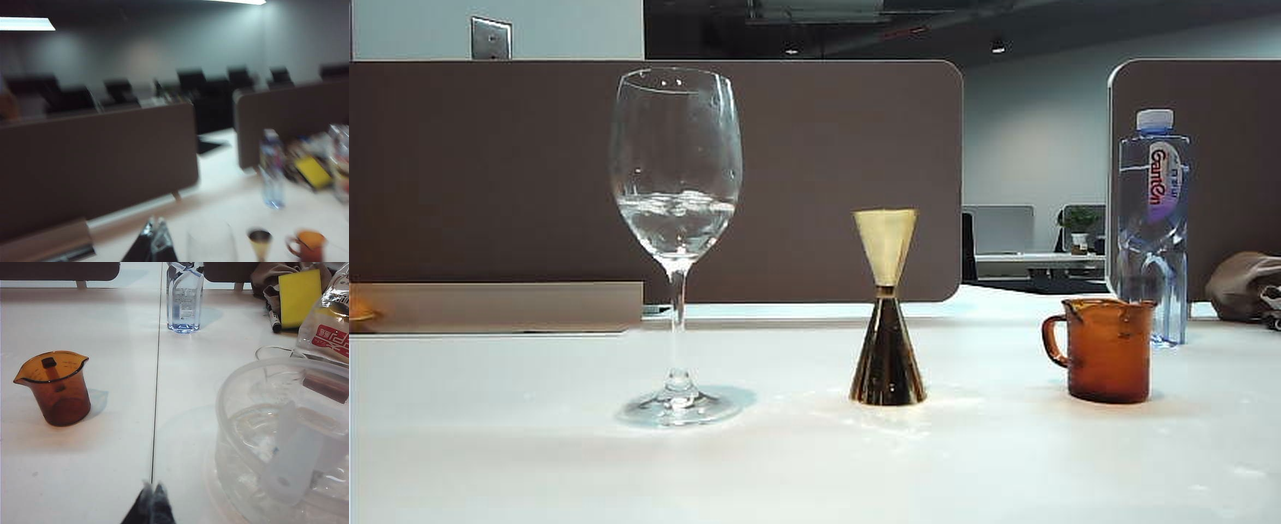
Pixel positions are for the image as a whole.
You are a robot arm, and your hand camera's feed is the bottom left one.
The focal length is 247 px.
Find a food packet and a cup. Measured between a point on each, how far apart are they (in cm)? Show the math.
Food packet: at (329, 327), depth ~ 33.8 cm
Cup: at (57, 390), depth ~ 23.6 cm
Gap in the image plane ~ 33.2 cm
Depth gap = 33.8 - 23.6 = 10.2 cm
Total distance = sqrt(gap in the image plane**2 + depth gap**2) = sqrt(33.2**2 + 10.2**2) = 34.7 cm
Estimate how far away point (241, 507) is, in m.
0.202
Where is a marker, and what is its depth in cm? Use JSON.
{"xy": [273, 316], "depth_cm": 48.3}
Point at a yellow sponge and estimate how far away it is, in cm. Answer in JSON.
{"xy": [299, 295], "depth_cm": 44.4}
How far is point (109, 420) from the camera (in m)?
0.276
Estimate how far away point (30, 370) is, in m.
0.251
